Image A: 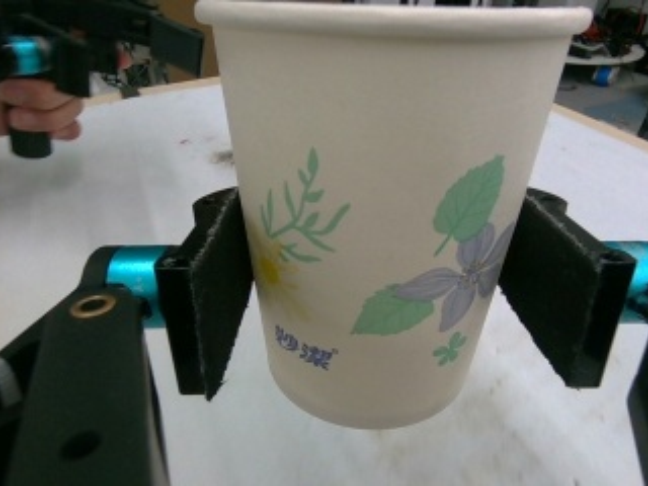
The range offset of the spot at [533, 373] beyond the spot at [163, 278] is 136mm.
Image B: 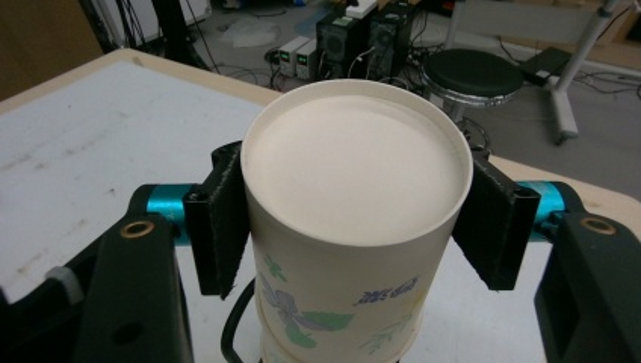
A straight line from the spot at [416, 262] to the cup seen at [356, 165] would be 28mm long.
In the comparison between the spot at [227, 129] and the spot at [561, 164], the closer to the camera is the spot at [227, 129].
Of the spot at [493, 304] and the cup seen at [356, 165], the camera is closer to the cup seen at [356, 165].
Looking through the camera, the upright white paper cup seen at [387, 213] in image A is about 70mm away.
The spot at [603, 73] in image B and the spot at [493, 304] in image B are 2475mm apart.
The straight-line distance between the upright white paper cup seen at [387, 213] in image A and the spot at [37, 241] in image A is 286mm.
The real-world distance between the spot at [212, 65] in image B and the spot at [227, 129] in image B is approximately 1762mm.
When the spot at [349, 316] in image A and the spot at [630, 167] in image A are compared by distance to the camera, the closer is the spot at [349, 316] in image A.
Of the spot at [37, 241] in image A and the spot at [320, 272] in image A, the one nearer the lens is the spot at [320, 272] in image A.
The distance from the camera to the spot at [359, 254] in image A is 74mm.
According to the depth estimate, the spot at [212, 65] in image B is 2051mm from the camera.
